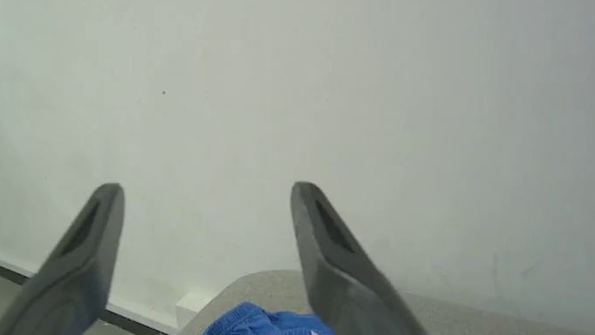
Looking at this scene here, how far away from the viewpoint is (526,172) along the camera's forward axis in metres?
0.541

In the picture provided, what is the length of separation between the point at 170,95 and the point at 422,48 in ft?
1.294

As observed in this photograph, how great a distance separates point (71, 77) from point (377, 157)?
0.582 metres

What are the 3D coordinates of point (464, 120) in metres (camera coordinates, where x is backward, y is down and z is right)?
(-0.540, -0.056, 0.194)

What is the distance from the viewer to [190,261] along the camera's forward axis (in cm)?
84.5

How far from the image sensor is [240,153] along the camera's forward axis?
26.97 inches

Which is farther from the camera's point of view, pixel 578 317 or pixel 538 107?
pixel 578 317

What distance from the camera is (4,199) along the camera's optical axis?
105.9cm

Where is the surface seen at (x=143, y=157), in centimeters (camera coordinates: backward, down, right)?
(-76.9, -1.7, -28.9)

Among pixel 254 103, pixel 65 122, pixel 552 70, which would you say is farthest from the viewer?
pixel 65 122

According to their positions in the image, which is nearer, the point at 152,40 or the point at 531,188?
the point at 531,188

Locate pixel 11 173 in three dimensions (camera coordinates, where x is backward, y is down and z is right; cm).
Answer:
(-99.3, 2.1, -73.4)

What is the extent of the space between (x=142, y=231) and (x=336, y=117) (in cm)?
49.9

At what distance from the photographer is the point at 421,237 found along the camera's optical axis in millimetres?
630

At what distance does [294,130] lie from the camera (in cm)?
63.2

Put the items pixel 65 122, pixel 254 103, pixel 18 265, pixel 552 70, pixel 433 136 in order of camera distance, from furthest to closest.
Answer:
pixel 18 265, pixel 65 122, pixel 254 103, pixel 433 136, pixel 552 70

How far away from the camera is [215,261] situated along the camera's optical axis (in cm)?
81.7

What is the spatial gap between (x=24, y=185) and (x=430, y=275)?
939 mm

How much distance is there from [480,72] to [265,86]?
0.273m

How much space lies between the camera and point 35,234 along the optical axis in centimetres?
106.3

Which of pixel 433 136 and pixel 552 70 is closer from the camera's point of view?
pixel 552 70

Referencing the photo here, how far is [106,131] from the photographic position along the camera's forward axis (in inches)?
30.64

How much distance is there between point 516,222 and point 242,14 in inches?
17.29
